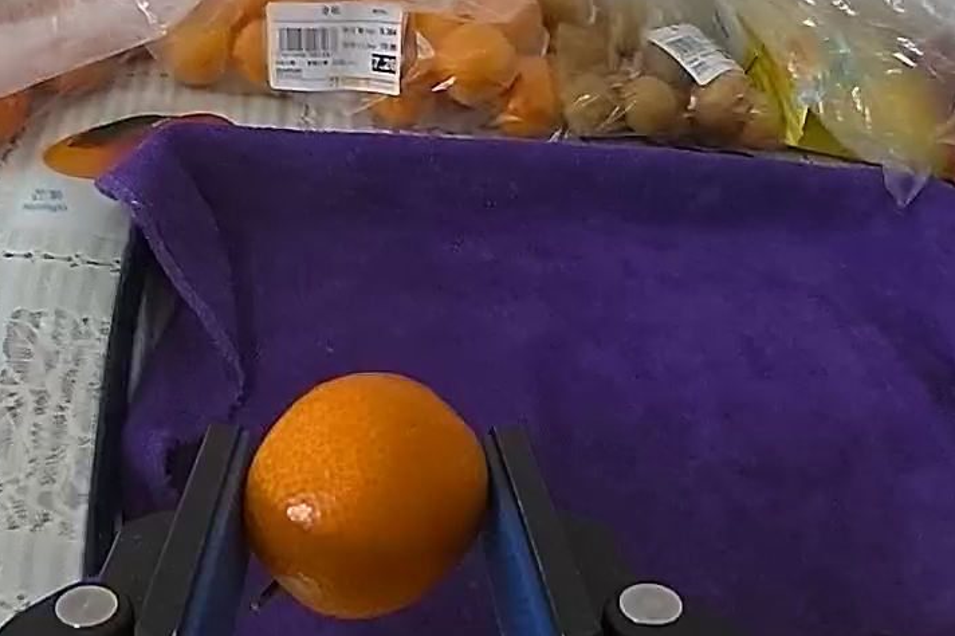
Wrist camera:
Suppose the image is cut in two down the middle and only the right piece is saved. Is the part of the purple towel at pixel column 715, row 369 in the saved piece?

Yes

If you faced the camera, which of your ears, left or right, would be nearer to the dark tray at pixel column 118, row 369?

Right

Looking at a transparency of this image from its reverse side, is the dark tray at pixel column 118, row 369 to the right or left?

Right

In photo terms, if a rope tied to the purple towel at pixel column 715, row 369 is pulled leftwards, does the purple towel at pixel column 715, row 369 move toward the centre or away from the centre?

Toward the centre

